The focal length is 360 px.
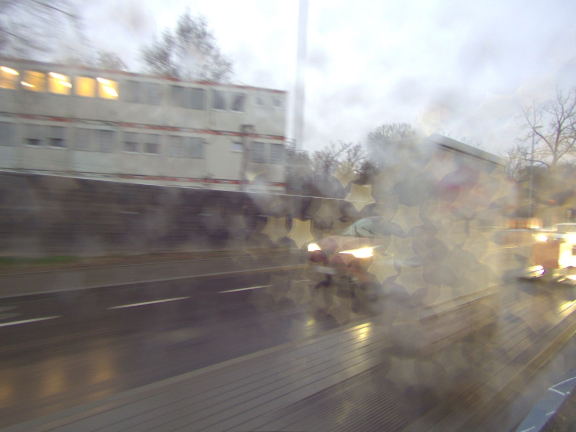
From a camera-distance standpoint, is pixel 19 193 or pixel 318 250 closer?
pixel 318 250

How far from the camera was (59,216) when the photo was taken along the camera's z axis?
9.00 meters

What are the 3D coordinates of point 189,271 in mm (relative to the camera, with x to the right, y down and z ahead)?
(-2357, 1269, 8472)

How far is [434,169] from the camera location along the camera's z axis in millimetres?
3548

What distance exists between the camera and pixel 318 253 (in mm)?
7318

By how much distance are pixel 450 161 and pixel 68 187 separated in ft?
113

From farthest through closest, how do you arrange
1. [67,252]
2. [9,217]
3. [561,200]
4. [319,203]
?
[319,203] → [67,252] → [9,217] → [561,200]

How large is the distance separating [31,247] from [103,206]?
75.5 inches

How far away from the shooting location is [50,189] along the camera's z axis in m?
8.83

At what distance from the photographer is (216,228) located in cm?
1224

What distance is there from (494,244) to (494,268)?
46cm

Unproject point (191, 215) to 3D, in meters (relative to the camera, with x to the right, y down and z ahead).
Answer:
(-3.18, 0.00, 11.63)

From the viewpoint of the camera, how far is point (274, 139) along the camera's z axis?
2211cm

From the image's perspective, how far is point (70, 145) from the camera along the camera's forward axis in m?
18.9

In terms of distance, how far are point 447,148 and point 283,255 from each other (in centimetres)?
3120

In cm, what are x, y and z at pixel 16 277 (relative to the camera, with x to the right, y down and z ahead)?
(-545, 119, 696)

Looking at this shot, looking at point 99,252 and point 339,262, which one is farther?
point 99,252

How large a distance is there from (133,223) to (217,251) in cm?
285

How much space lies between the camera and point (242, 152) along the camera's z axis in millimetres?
21577

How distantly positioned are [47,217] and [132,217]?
215 centimetres

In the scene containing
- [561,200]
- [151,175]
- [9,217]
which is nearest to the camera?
[561,200]

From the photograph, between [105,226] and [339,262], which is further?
[105,226]

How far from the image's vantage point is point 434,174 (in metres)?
3.56
